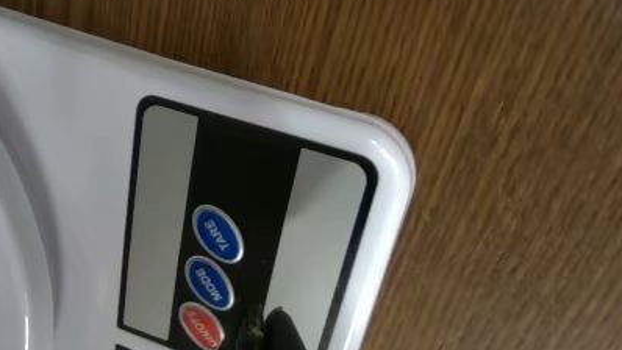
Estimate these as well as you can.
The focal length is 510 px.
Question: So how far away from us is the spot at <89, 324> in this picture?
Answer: 14.1 cm.

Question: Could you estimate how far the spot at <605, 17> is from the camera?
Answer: Somewhere near 9.7 cm.

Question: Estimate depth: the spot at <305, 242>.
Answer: Maybe 11.5 cm.

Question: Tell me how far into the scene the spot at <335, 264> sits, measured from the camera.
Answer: The camera is 11.5 cm from the spot at <335, 264>.

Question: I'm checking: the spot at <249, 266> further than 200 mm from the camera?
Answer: no

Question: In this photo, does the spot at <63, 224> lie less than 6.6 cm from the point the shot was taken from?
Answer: no

